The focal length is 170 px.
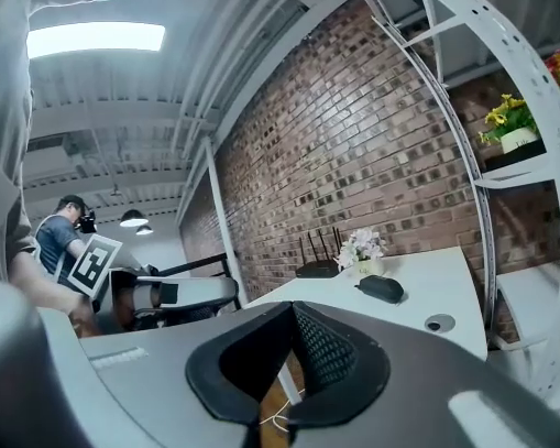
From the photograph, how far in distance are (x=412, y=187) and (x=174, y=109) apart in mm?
2599

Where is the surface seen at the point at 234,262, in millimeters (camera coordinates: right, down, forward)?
(-538, 458, 1925)

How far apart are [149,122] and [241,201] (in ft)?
5.169

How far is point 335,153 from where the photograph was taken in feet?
2.910

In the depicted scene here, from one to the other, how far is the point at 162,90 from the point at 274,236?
222.0 centimetres

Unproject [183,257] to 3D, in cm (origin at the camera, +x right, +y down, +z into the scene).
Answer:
(-303.0, 103.4, 478.6)

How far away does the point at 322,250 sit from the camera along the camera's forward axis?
1.075 metres

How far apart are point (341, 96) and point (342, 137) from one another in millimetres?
252

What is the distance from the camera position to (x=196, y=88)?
153.0cm

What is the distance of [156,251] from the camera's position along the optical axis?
437.1cm

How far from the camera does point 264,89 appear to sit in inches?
49.24

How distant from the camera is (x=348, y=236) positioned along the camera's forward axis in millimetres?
916

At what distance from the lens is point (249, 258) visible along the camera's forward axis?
1.909m

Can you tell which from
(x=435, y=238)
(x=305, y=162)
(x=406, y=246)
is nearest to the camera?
(x=435, y=238)

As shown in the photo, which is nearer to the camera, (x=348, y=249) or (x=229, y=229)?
(x=348, y=249)

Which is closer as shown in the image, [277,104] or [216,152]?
[277,104]

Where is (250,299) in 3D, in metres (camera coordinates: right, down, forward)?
(-0.405, 1.017, 2.107)

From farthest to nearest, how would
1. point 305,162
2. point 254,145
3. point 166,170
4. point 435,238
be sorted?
point 166,170 → point 254,145 → point 305,162 → point 435,238

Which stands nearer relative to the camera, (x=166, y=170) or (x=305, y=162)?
(x=305, y=162)

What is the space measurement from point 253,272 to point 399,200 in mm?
1644

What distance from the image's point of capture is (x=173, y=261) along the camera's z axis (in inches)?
181.17

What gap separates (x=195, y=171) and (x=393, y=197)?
3.127m

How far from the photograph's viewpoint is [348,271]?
0.759m
